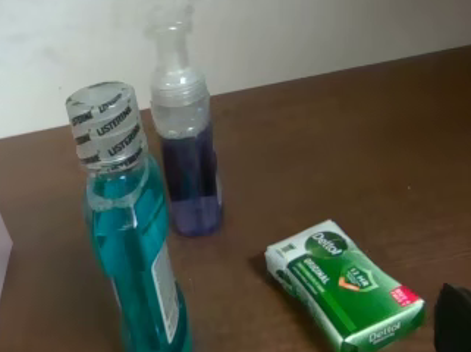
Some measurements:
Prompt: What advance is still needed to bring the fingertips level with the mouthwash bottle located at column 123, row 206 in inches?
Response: 4.4 inches

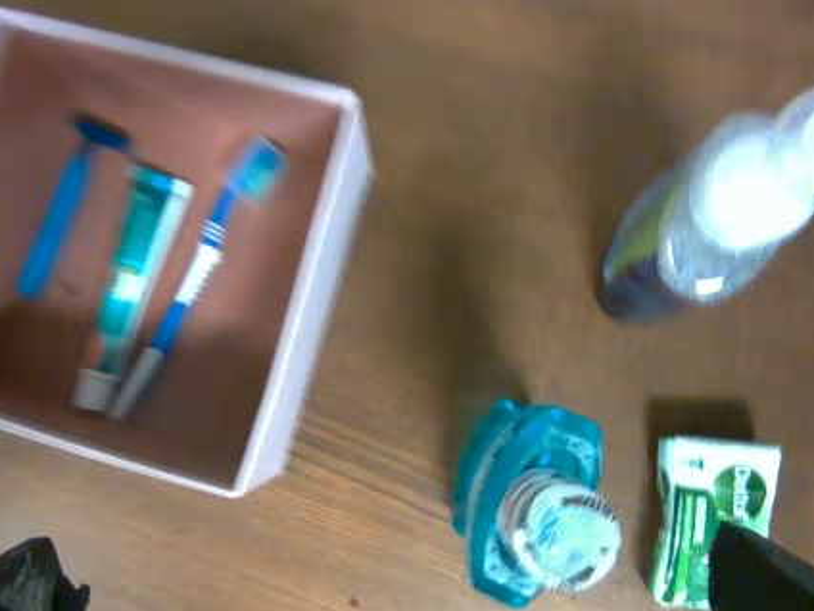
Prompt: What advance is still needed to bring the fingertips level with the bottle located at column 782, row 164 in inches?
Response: 5.8 inches

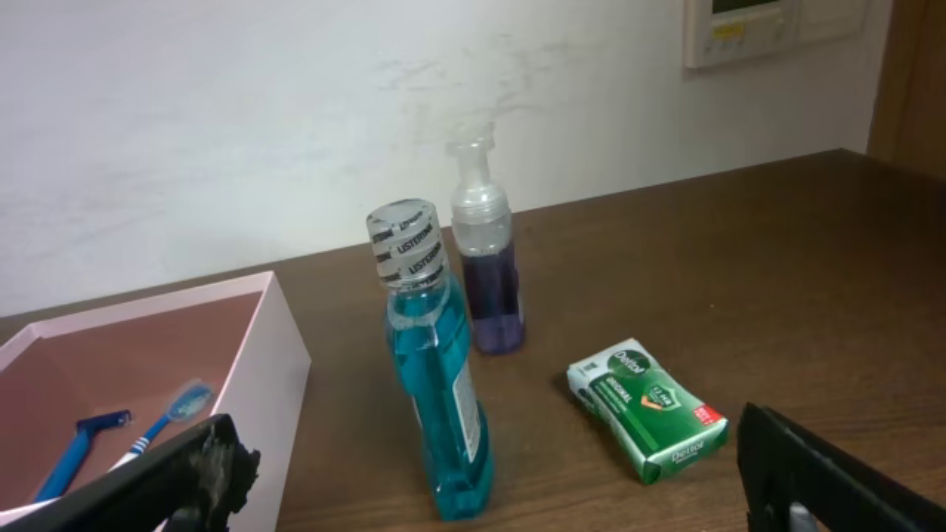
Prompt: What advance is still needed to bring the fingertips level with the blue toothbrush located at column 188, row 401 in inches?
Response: 9.2 inches

